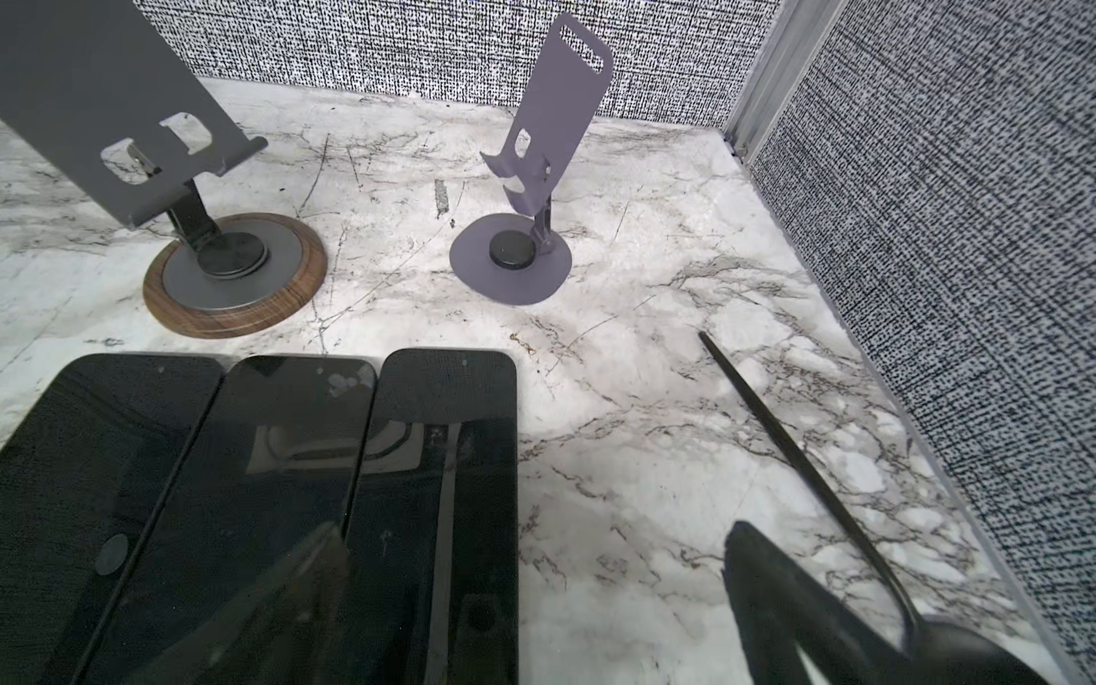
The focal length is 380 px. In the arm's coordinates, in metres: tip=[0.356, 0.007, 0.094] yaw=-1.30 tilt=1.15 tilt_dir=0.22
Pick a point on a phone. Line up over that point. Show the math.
Phone: pixel (97, 446)
Where the gripper would land: (506, 590)
Offset right in the image ~ -0.178 m
Offset up in the image ~ 0.048 m
Image right, in the arm's axes = (cos(yaw), sin(yaw)) = (cos(-1.30), sin(-1.30)) = (0.267, -0.964)
Image up, in the arm's axes = (-sin(yaw), cos(yaw)) = (0.964, 0.267)
Move = offset right * image right + offset up * image up = -0.178 * (0.267, -0.964) + 0.048 * (0.964, 0.267) = (-0.001, 0.184) m
Goal = tip + move = (0.356, 0.007) + (-0.001, 0.184) = (0.355, 0.191) m
Length of the move = sqrt((-0.001)**2 + 0.184**2) = 0.184 m
Lined up to begin with (within 0.02 m)? 0.184 >= 0.02, so no
